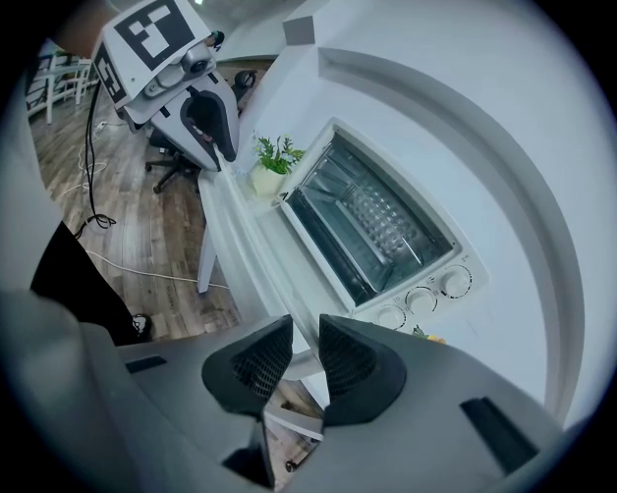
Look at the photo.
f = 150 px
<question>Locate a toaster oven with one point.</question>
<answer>(372, 227)</answer>
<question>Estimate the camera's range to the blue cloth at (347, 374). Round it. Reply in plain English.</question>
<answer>I can't tell, because I don't see any blue cloth.</answer>
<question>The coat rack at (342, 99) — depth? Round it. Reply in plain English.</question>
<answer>I don't see a coat rack.</answer>
